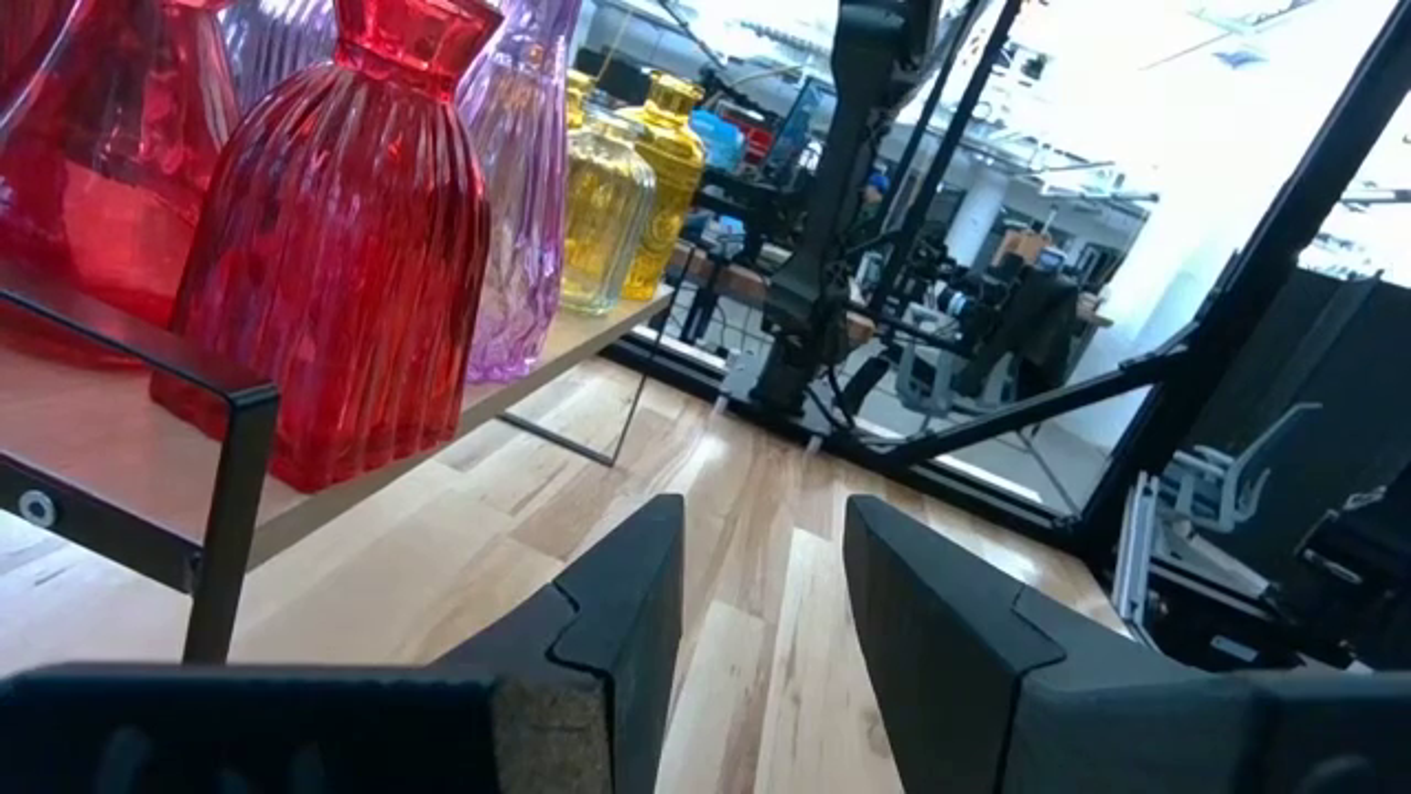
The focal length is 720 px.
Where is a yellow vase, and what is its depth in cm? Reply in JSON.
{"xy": [669, 144], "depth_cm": 39.4}
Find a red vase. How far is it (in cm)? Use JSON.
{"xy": [336, 265], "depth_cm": 15.2}
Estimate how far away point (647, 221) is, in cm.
40.1
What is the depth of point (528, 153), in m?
0.231
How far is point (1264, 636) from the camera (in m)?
0.733
